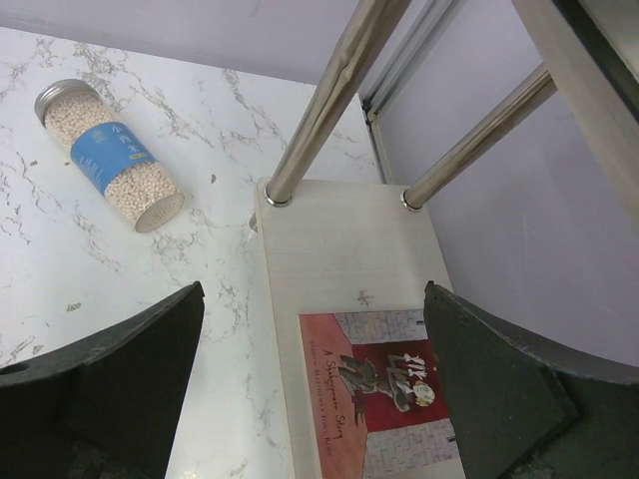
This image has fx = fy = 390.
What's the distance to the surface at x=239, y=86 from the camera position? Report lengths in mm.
513
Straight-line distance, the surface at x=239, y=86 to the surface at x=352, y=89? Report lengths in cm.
30.0
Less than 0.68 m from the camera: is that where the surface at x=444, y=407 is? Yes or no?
Yes.
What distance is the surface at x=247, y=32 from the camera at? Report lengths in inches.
19.4
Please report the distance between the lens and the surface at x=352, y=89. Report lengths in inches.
10.3
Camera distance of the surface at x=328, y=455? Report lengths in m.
0.283
